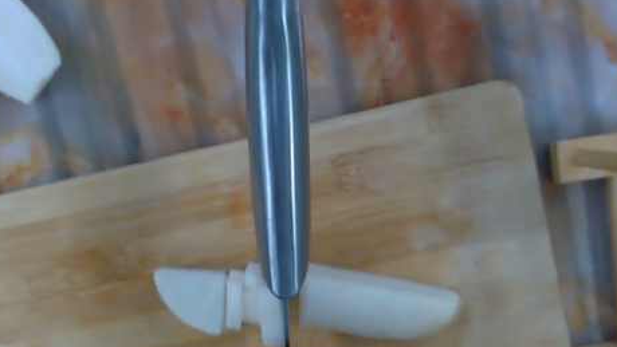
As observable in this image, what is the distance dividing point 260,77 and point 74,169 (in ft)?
0.703

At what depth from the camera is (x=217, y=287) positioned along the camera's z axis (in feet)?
0.999

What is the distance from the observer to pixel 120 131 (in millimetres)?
331

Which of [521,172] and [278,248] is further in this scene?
[521,172]

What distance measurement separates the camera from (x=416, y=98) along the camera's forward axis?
31.3 centimetres

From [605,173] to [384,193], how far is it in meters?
0.111

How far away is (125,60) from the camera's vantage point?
0.329 m

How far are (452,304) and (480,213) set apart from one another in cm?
4.9

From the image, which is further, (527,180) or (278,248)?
(527,180)

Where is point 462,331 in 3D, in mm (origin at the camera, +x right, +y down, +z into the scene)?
(81, 83, 318)

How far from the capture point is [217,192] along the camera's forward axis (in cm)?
31.6

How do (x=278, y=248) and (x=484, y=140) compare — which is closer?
(x=278, y=248)

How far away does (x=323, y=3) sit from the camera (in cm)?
32.5

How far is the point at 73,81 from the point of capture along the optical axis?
1.085 ft

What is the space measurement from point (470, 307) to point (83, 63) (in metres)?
0.244

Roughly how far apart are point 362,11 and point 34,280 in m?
0.227

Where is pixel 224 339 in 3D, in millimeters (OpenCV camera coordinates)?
(-45, 89, 319)

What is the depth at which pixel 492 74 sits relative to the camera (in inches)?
12.82

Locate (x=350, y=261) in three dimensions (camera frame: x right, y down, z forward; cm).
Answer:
(2.2, 4.7, 31.7)

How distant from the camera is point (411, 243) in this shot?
1.035ft
